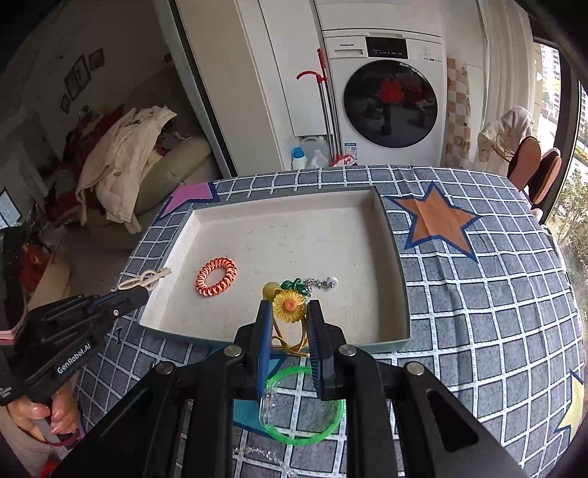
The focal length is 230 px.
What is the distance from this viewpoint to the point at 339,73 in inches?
32.21

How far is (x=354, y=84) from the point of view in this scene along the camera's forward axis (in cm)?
83.8

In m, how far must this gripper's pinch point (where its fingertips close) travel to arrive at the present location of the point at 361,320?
0.11

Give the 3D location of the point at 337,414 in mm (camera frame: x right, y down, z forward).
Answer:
(40, 134, 147)

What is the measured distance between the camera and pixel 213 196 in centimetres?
42.5

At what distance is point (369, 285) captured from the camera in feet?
0.75

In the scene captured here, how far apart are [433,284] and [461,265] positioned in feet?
0.17

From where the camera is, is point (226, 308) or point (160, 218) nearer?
point (226, 308)

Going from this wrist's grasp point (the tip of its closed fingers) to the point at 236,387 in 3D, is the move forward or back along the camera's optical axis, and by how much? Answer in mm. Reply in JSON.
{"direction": "back", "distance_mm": 67}

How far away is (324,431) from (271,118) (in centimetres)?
102.5

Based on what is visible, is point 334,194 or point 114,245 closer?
point 334,194

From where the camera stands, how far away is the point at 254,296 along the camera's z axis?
0.821ft

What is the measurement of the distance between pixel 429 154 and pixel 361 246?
3.802 feet

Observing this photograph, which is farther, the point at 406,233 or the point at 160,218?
the point at 160,218

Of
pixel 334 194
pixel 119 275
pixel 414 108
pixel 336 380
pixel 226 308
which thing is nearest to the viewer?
pixel 336 380

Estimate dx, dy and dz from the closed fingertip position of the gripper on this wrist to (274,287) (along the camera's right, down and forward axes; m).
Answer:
(-0.009, -0.014, 0.007)

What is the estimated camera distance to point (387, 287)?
0.22m

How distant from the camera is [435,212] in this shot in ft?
0.91

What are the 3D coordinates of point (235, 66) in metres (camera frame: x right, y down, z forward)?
(-0.212, -0.749, 0.669)

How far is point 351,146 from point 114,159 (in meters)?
1.23

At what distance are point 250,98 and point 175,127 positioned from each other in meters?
0.49

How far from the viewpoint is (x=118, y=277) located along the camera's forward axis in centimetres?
33.7

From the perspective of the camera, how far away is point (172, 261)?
0.30 m

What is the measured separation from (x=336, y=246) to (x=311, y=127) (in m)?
1.11

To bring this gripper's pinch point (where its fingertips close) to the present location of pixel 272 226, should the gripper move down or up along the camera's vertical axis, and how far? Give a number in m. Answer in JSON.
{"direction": "up", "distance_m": 0.071}

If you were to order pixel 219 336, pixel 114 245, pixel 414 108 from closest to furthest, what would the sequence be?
pixel 219 336, pixel 414 108, pixel 114 245

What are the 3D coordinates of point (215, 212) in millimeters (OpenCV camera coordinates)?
(-116, -62, 348)
